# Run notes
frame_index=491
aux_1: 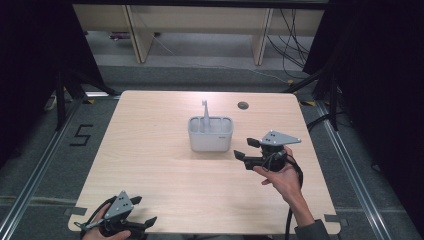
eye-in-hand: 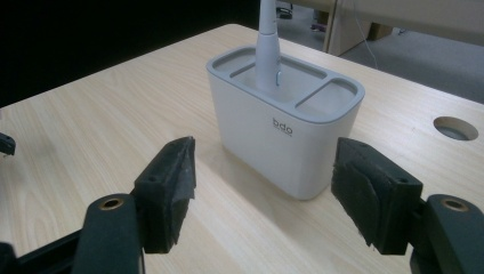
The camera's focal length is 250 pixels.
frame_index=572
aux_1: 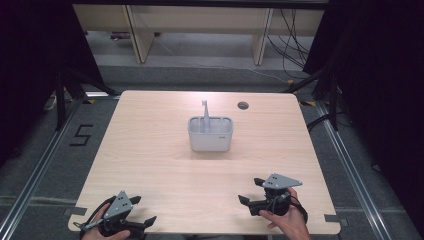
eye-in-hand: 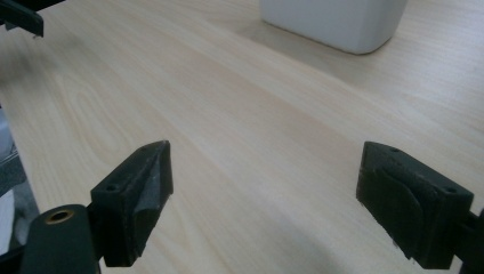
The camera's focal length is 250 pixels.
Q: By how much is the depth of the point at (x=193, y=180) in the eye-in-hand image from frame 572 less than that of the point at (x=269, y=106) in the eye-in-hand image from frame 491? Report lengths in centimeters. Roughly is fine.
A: 3 centimetres
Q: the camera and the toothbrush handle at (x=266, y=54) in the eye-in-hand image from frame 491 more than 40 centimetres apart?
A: no
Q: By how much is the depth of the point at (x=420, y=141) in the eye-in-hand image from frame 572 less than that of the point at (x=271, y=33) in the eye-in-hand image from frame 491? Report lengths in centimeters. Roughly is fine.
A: 4 centimetres
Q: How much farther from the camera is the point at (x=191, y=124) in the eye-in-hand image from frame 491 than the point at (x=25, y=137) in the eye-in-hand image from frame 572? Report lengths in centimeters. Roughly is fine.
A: 14 centimetres
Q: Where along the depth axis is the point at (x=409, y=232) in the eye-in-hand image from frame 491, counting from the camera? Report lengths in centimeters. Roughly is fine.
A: 7 centimetres
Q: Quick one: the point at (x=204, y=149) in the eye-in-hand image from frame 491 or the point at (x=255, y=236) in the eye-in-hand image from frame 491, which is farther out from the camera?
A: the point at (x=204, y=149) in the eye-in-hand image from frame 491
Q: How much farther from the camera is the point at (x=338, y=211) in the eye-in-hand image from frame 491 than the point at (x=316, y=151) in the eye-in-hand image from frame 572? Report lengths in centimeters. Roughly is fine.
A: 7 centimetres
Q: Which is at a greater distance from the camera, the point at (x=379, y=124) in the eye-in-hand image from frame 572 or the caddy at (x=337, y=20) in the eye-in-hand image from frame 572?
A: the caddy at (x=337, y=20) in the eye-in-hand image from frame 572
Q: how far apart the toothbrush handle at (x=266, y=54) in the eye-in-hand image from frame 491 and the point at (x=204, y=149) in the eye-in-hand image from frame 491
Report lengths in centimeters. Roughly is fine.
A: 16 centimetres
